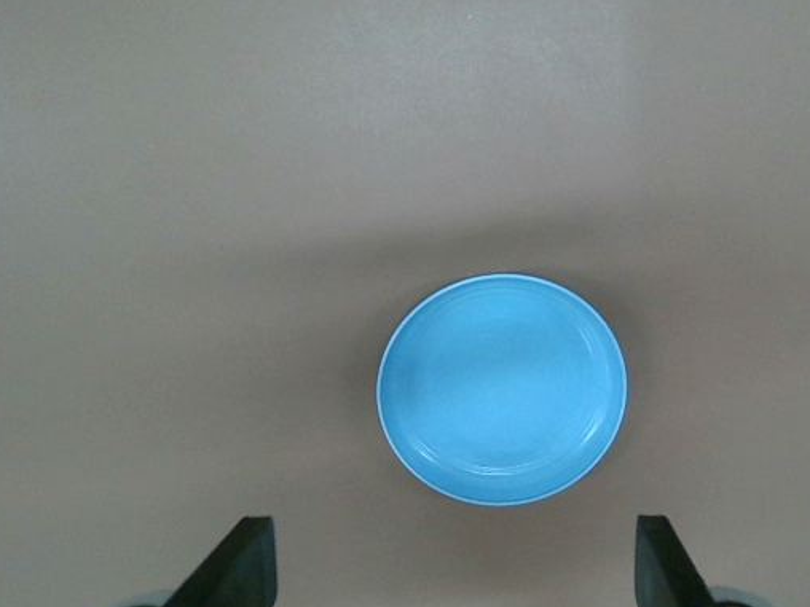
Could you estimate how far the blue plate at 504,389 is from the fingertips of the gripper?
About 34.8 cm
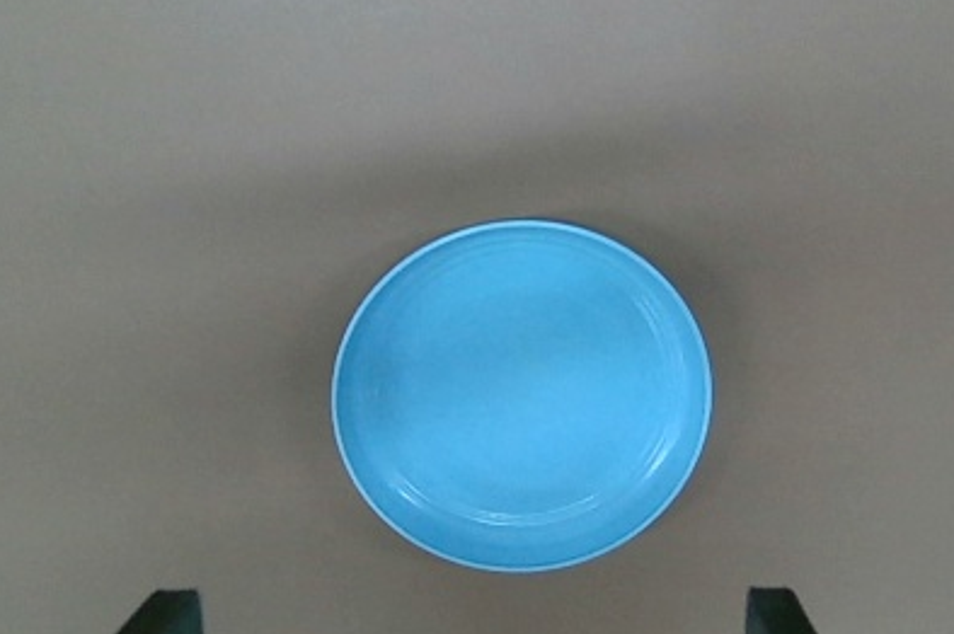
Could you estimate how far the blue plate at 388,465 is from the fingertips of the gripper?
About 35.5 cm
